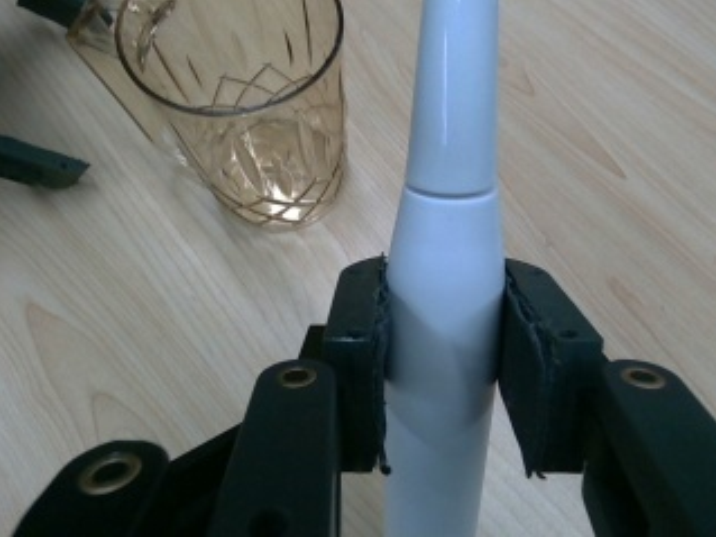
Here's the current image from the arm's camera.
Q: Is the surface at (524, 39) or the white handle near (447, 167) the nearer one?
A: The white handle near (447, 167)
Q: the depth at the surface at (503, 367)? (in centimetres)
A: 9.4 centimetres
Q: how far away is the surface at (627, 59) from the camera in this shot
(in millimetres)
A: 287 millimetres
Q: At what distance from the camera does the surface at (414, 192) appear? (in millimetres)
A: 86 millimetres
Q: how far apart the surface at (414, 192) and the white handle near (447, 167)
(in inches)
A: 0.3 inches
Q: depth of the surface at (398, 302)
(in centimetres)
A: 9.2 centimetres
